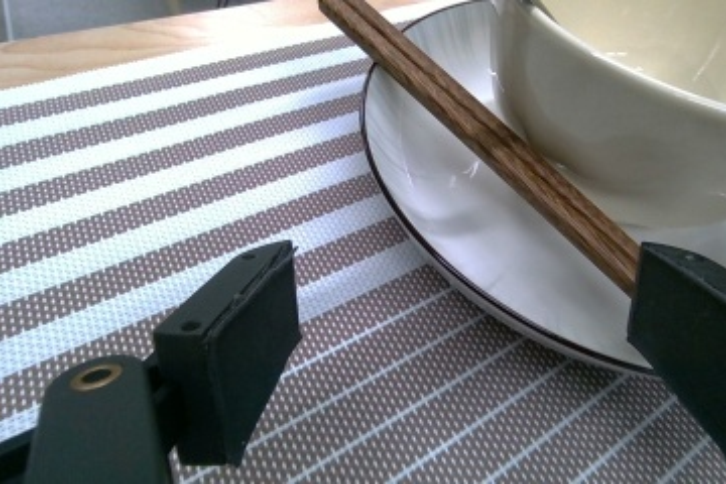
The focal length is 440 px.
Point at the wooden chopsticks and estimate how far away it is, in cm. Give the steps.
Position in the image: (503, 152)
Endpoints: (473, 150), (499, 122)
Size in the image = sqrt((499 - 473)**2 + (150 - 122)**2) = 38 px
Actual size ~ 1.2 cm
Depth = focal length * actual size / size in the image = 440 * 1.2 / 38 = 13.9 cm
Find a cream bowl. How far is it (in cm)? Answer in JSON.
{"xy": [694, 111], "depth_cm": 8.9}
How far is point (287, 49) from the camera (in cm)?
20.7
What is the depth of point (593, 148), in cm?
11.5
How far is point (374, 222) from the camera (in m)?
0.15
